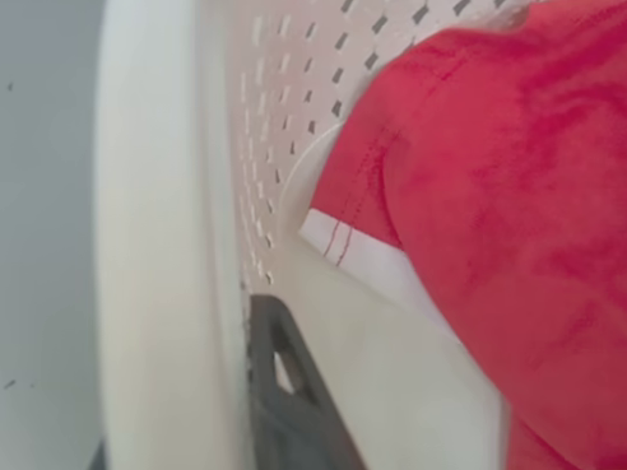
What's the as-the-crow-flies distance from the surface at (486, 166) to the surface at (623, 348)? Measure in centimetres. 6.7 centimetres
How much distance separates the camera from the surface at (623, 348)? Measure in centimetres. 19.0 centimetres
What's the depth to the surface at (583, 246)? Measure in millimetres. 200 millimetres
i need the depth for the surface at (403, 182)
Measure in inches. 7.9 inches
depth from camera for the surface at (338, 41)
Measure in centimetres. 18.3 centimetres
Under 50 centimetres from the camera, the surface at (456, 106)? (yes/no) Yes
